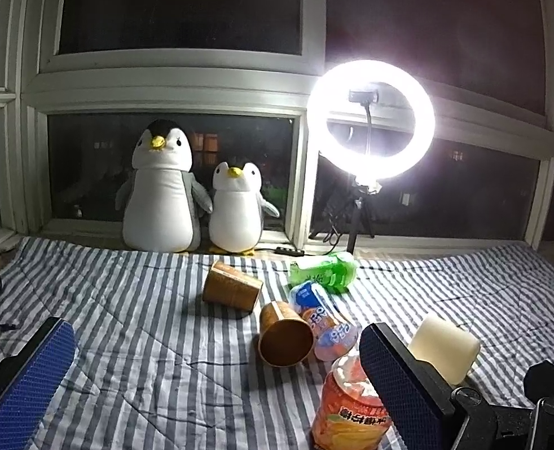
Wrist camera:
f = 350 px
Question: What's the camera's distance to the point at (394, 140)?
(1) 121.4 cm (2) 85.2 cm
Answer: 2

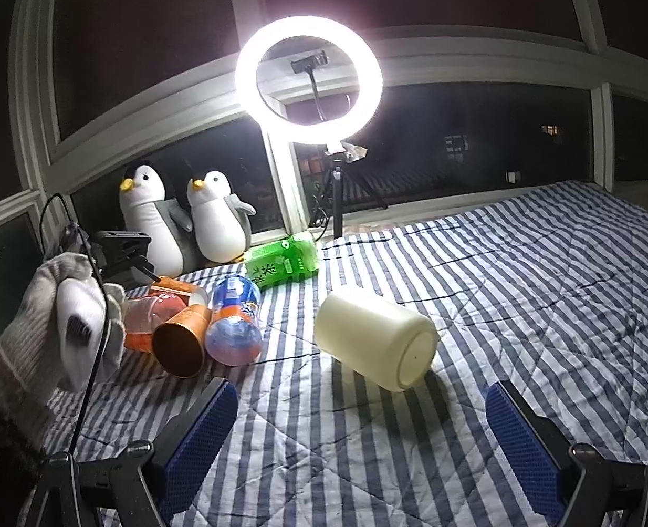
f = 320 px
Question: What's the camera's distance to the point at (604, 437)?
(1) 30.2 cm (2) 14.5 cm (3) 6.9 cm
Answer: 2

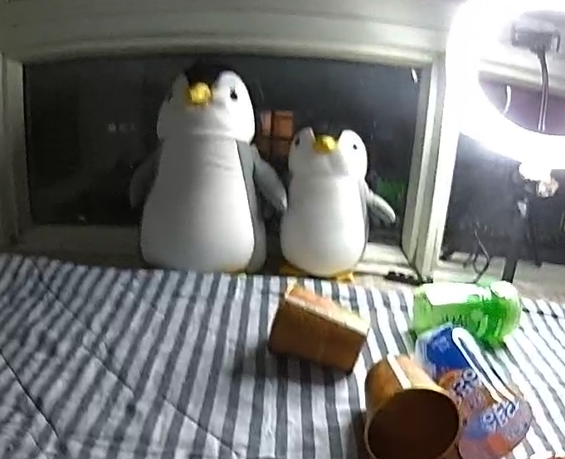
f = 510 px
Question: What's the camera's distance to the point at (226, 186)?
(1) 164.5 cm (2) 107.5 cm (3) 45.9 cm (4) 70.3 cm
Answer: 4

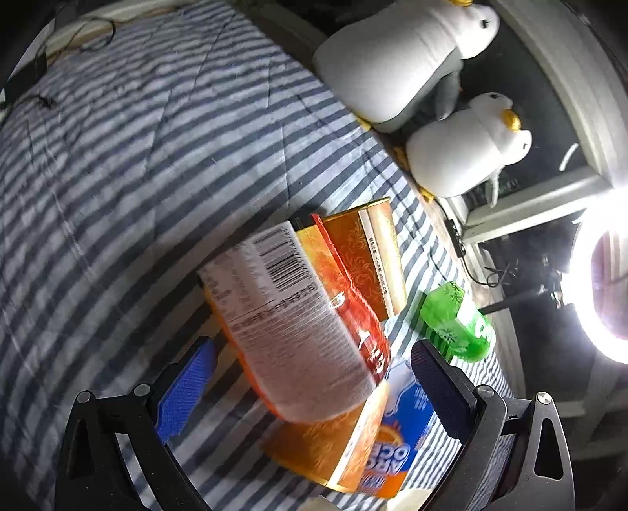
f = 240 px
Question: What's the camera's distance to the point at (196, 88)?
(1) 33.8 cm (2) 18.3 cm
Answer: 2

